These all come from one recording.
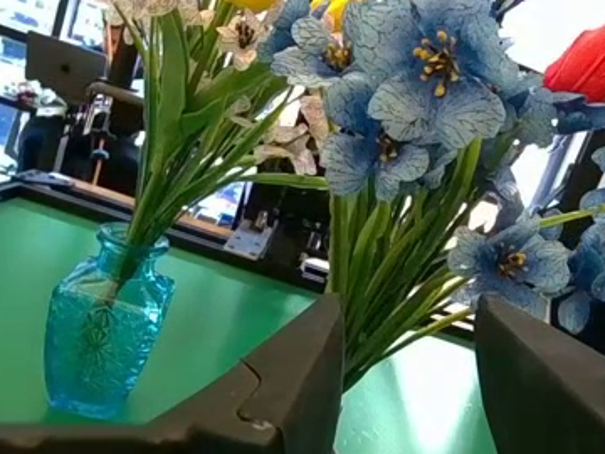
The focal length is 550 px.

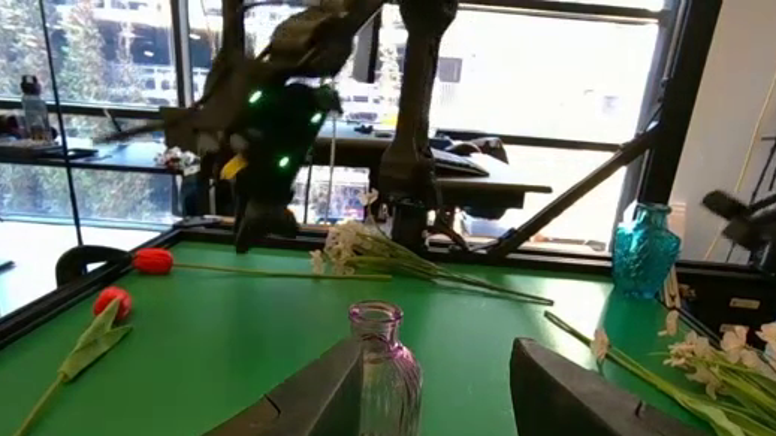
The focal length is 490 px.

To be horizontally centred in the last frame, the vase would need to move left.
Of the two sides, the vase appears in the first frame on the left.
